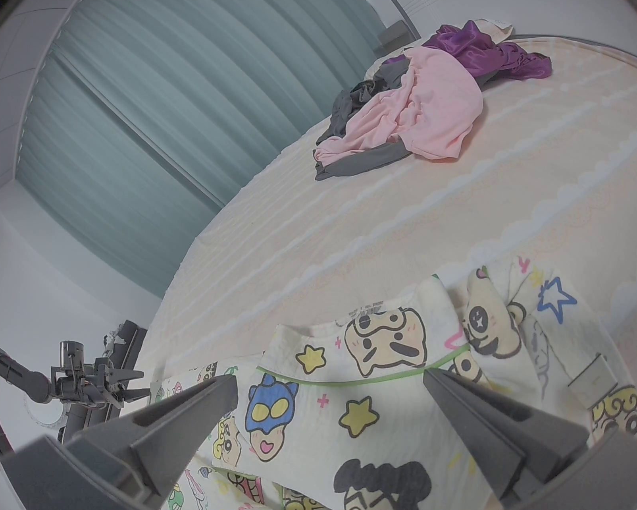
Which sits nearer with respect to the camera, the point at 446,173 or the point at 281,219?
the point at 446,173

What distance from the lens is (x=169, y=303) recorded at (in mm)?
716

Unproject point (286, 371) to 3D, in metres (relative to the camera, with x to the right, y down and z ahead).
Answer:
(-0.022, 0.079, 0.127)

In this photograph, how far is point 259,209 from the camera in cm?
56.0

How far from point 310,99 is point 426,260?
147.6 cm

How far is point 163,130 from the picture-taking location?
1147 mm

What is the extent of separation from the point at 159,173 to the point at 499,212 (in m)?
1.915

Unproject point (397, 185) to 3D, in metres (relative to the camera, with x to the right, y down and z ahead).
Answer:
(0.088, -0.079, 0.217)

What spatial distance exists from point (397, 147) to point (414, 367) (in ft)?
0.823

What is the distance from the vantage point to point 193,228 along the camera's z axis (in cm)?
164.9

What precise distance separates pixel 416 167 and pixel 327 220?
12.6cm

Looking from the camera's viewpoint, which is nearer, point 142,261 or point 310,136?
point 310,136

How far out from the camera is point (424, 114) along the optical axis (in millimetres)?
220

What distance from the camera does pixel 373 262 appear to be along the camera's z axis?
6.72 inches

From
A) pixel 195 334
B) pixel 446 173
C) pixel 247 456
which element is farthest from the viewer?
pixel 195 334

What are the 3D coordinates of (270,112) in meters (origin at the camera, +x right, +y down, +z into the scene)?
(-0.318, -0.952, 1.217)

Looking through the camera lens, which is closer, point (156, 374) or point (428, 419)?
point (428, 419)

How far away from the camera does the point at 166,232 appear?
1623 mm

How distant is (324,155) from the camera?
36.1 centimetres

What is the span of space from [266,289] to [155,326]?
0.808 m

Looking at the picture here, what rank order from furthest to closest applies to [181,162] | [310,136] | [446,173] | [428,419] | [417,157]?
[181,162] > [310,136] > [417,157] > [446,173] > [428,419]

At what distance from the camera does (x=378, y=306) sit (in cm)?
13.6

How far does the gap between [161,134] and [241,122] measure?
0.607 m
